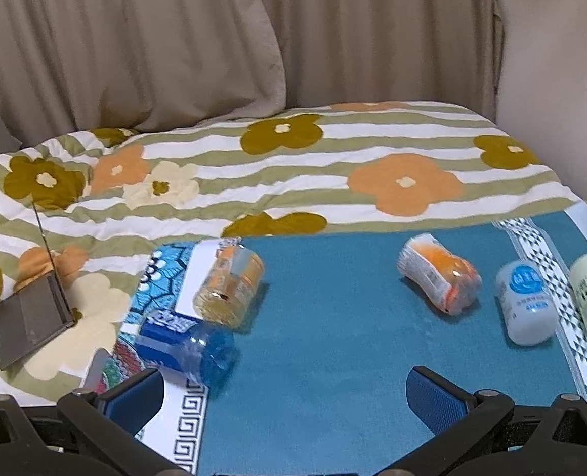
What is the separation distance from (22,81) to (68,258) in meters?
0.994

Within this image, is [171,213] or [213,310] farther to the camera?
[171,213]

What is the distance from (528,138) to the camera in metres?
1.201

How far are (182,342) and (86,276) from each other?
634 mm

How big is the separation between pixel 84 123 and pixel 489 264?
1629mm

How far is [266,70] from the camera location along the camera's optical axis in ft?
4.181

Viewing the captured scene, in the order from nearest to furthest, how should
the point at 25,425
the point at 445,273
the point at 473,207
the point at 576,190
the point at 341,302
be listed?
the point at 25,425 < the point at 445,273 < the point at 341,302 < the point at 473,207 < the point at 576,190

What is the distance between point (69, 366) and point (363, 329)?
22.84 inches

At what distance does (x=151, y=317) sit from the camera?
35.8cm

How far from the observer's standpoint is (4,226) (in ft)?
2.979

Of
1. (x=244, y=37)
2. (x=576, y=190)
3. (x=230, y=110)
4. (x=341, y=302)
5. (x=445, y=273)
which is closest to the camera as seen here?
(x=445, y=273)

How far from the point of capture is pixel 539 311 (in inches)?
12.28

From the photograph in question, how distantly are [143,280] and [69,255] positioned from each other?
57.6 centimetres

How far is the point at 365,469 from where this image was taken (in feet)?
0.905

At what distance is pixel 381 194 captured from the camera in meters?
0.908

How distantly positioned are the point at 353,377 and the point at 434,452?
30.3cm

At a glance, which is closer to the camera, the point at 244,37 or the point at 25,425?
the point at 25,425

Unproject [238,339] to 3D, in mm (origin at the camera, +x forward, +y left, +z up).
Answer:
(402, 61, -111)

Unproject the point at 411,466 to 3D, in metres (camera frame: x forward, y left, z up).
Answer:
(0.060, -0.023, -0.043)

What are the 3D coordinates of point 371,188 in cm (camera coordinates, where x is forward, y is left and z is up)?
(93.0, -19.4, 12.7)

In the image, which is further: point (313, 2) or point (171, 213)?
point (313, 2)

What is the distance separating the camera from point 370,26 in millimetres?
1296

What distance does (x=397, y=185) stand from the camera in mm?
929
